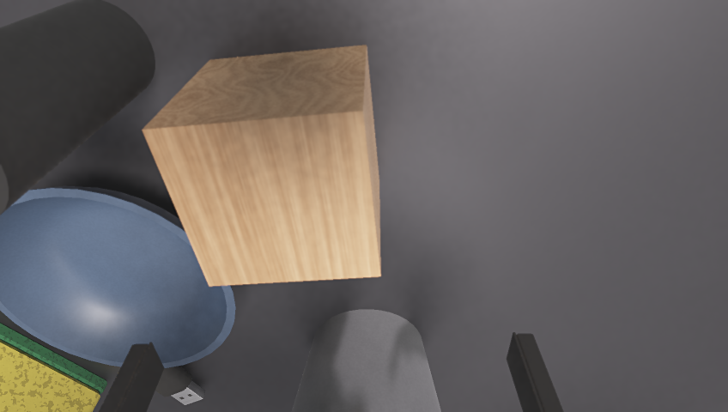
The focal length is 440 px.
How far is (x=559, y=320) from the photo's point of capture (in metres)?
0.185

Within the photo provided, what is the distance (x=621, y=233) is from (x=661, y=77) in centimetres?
5.7

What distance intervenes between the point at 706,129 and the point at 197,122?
0.145 meters

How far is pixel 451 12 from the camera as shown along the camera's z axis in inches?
4.56

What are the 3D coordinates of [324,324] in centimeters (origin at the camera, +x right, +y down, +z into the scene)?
(-1.7, 5.0, 18.7)

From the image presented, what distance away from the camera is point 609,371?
205 millimetres

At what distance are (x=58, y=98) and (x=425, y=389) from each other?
0.141 m

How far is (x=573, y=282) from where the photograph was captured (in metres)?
0.172

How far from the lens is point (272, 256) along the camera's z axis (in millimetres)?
108

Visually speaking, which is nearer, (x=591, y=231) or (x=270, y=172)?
(x=270, y=172)

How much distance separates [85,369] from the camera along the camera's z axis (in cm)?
21.1

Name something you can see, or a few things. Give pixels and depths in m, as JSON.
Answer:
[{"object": "plug", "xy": [179, 385], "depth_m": 0.204}, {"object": "cylinder", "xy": [63, 85], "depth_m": 0.089}, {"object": "block", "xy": [275, 166], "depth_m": 0.093}, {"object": "bowl", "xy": [107, 277], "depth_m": 0.170}]

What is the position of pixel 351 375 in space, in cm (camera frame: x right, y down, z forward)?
(-0.4, 5.9, 15.4)

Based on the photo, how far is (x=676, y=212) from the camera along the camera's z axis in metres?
0.152

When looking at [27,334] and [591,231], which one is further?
[27,334]

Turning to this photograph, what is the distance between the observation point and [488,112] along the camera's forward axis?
0.132 m

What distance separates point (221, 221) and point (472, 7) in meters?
0.084

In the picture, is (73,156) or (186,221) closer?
(186,221)
